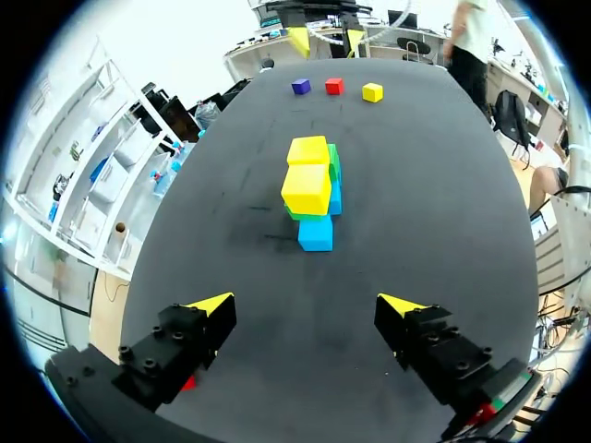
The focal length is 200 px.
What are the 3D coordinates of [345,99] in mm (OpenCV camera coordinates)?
(86, -264, 337)

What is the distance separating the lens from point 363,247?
199 mm

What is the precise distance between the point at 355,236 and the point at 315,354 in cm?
13.2

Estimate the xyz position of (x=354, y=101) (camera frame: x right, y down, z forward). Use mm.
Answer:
(101, -254, 327)

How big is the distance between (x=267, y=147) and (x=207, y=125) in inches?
74.52

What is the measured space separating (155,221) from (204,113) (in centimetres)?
181.3

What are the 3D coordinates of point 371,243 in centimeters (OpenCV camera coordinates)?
(7.2, 1.9, 19.9)

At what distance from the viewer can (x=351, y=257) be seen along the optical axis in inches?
7.76

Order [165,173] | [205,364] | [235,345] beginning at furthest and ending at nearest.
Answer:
[165,173]
[235,345]
[205,364]

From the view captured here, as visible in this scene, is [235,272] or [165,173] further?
[165,173]

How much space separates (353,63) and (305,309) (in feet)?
2.240

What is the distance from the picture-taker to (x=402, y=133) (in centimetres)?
26.0

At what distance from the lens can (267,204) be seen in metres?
0.254

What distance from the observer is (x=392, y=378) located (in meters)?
0.130

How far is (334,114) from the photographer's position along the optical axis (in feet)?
1.033

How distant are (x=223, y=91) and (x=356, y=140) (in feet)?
9.184

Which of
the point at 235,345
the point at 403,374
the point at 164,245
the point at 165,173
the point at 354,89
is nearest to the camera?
the point at 403,374

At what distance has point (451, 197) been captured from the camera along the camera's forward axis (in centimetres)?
19.6

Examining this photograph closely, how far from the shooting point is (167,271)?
0.804ft

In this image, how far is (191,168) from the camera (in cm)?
34.9

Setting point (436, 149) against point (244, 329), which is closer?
point (244, 329)

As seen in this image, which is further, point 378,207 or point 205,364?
point 378,207

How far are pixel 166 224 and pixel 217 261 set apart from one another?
158mm
